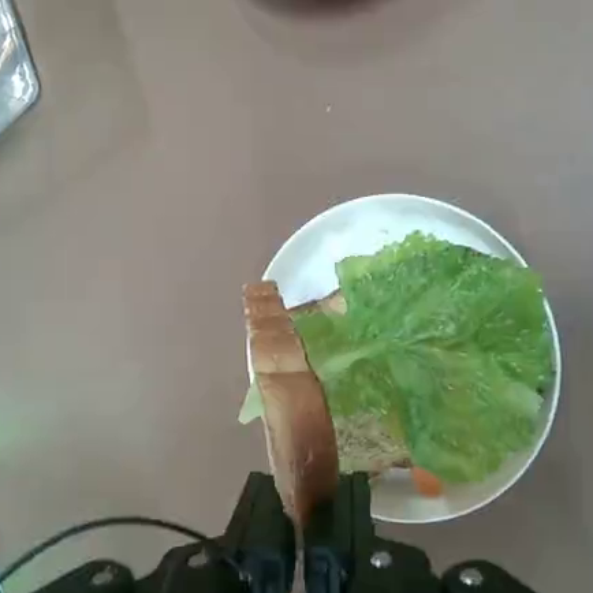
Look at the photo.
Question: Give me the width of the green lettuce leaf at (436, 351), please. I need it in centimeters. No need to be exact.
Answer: 9

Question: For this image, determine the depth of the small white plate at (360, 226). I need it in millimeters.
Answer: 304

